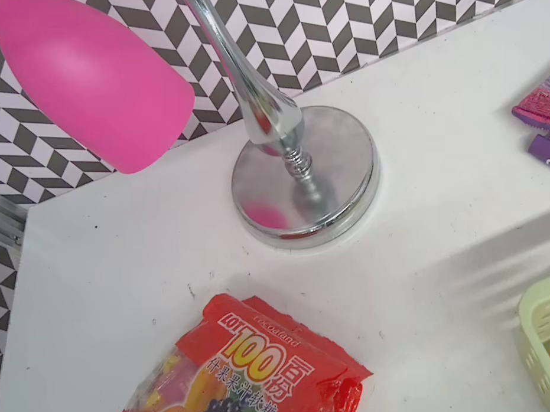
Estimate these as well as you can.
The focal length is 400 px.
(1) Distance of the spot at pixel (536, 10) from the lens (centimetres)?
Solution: 41.2 centimetres or so.
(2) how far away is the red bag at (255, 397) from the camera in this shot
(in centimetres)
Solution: Around 27.9 centimetres.
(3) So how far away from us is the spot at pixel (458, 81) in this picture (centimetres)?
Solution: Depth: 40.7 centimetres.
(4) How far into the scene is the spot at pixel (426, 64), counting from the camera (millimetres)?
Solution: 434 millimetres or so.
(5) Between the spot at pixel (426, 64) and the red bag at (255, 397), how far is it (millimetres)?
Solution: About 369 millimetres.
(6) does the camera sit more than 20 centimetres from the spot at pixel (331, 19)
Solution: yes
